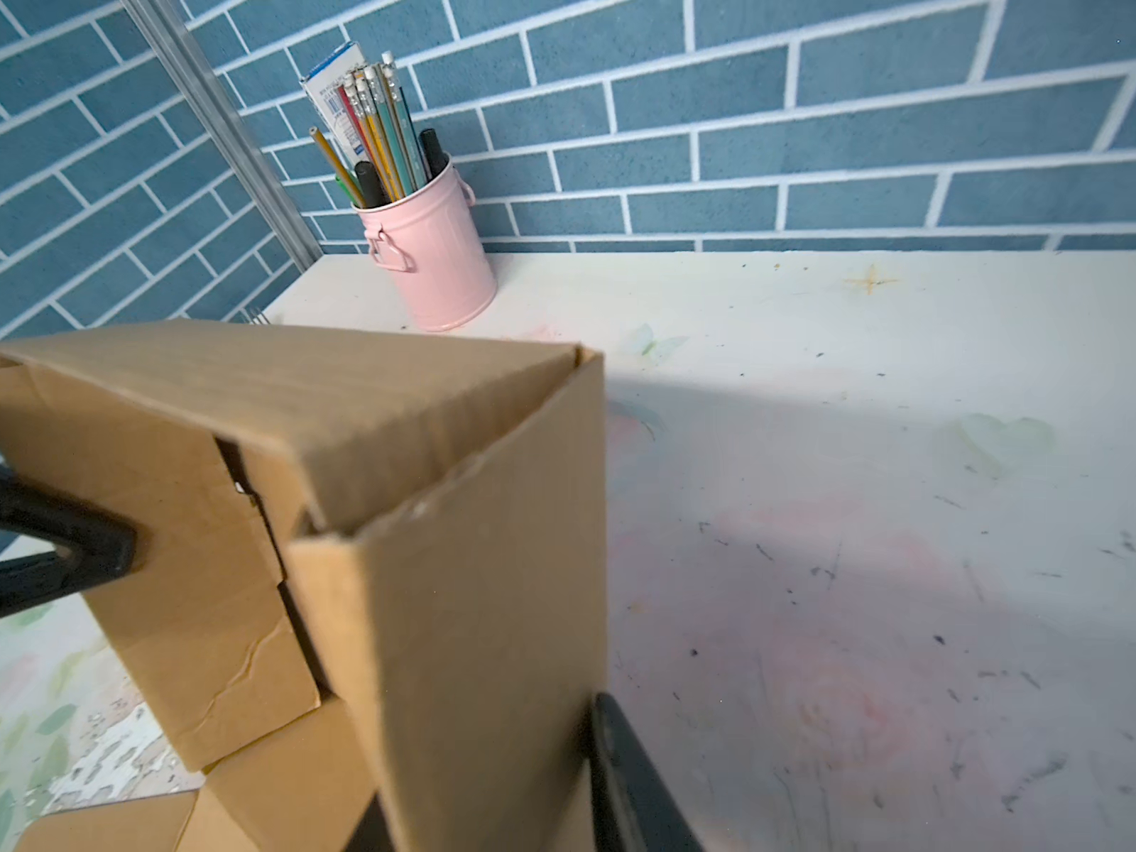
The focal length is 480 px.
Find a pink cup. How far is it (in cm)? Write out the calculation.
Pixel: (422, 232)
Opposite edges: (407, 197), (470, 319)
Size in pixels = sqrt((470 - 407)^2 + (319 - 197)^2) = 137 px
Physical size: about 11.4 cm
Distance from the camera = focal length * physical size / size in pixels = 480 * 11.4 / 137 = 39.9 cm
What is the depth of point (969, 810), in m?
0.167
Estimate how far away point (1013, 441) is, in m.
0.239
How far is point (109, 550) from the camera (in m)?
0.149
